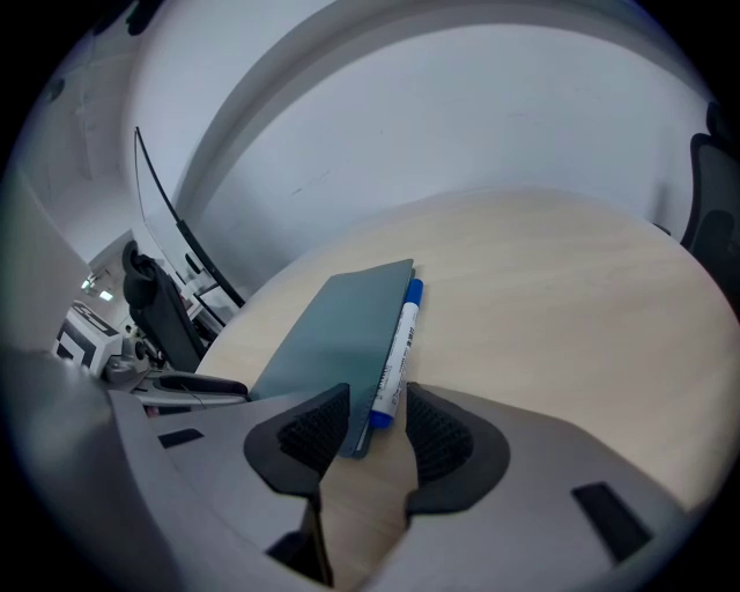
**Let me know whether the teal-grey notebook at (x=334, y=337) is farther from the camera than 36cm.**
no

**Which of these two is further from the camera: point (x=427, y=170), the blue-and-white marker at (x=400, y=353)?**
point (x=427, y=170)

**How much greater is the camera distance to point (x=253, y=382) than to point (x=493, y=398)?**
about 10cm

**How far does point (x=464, y=385) lie from the point of view of this shot?**
about 11cm

**Which is farther from the spot the photo was taken from, point (x=510, y=312) or point (x=468, y=391)?**
point (x=510, y=312)

**depth of point (x=463, y=245)**
about 24cm

